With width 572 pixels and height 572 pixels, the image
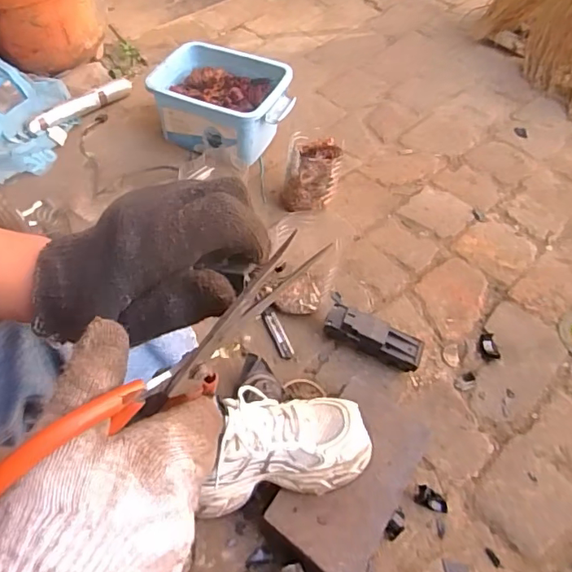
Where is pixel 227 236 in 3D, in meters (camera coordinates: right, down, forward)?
(-0.029, -0.024, 0.235)

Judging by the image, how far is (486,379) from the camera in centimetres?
84.7

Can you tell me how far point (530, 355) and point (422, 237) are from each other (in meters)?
0.243

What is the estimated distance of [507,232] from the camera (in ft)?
3.276

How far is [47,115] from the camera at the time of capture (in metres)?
1.036

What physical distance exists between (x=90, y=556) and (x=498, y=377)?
2.425 ft

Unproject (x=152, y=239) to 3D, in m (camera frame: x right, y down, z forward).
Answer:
(-0.064, -0.023, 0.234)

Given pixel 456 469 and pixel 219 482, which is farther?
pixel 456 469

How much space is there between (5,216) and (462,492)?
0.673 metres

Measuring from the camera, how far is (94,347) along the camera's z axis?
0.219 m

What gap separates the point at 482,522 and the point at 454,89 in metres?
0.868

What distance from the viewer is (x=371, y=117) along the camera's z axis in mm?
1146

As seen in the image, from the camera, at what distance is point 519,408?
32.39 inches

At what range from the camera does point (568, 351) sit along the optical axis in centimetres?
87.7

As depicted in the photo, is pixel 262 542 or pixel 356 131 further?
pixel 356 131

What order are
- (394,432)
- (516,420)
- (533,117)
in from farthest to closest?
(533,117)
(516,420)
(394,432)

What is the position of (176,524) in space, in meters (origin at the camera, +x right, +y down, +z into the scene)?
(-0.051, 0.101, 0.234)

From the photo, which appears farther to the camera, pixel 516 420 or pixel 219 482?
pixel 516 420

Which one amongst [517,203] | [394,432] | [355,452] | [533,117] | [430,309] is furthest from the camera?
[533,117]

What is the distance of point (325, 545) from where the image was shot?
661 mm

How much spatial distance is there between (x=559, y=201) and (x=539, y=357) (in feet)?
1.109

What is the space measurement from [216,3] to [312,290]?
101.1cm

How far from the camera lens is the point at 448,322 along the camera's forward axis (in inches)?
35.01
